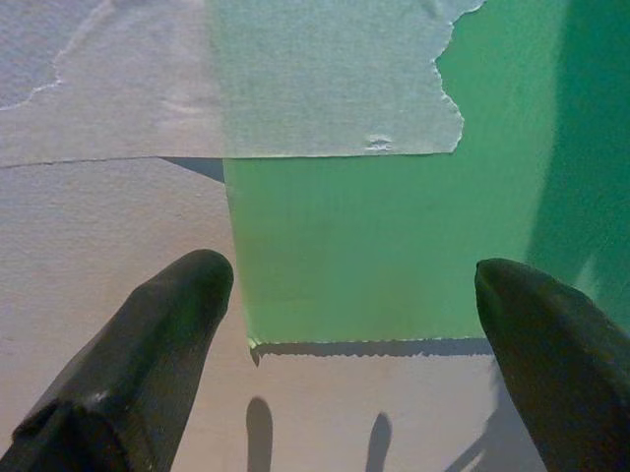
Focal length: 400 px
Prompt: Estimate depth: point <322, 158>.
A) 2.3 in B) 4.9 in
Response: B)

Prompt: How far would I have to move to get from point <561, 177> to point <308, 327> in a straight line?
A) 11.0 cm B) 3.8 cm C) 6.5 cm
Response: A)

